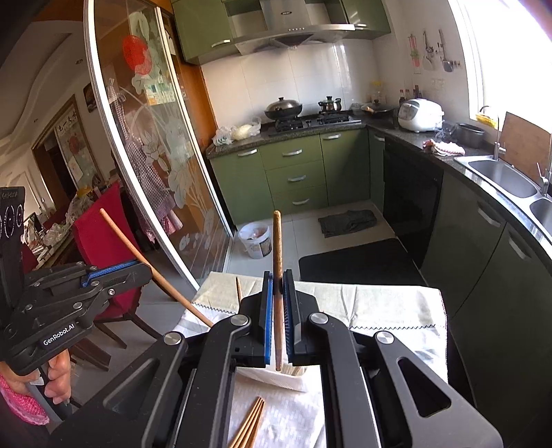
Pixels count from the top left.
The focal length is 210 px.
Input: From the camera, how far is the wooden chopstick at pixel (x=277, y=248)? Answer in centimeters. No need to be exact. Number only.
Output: 13
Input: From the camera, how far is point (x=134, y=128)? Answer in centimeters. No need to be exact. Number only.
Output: 74
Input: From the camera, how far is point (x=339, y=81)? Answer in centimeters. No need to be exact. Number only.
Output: 162
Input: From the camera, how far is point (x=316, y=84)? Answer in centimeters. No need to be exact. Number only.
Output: 165
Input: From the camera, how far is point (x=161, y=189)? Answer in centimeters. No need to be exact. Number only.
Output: 94
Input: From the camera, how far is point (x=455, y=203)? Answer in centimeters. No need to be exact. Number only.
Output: 66
